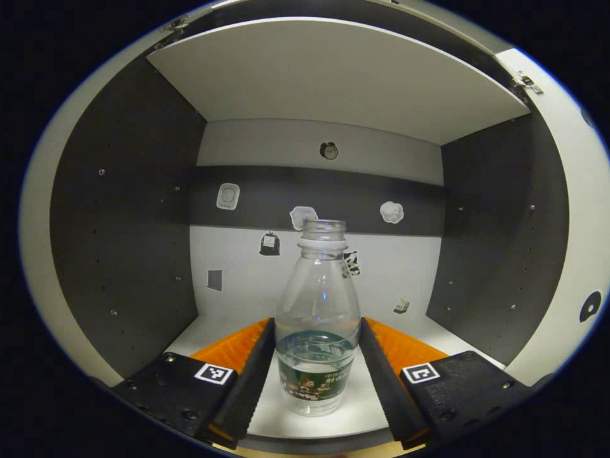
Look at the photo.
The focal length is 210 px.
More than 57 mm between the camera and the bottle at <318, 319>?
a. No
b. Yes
b. Yes
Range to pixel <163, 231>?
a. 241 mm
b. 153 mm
a. 241 mm
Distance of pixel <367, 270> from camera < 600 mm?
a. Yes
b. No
a. Yes
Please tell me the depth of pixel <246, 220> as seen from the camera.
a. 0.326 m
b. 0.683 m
a. 0.326 m
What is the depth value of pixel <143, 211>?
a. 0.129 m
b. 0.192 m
b. 0.192 m
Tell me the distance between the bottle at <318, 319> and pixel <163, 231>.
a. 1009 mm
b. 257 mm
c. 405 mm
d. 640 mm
b. 257 mm
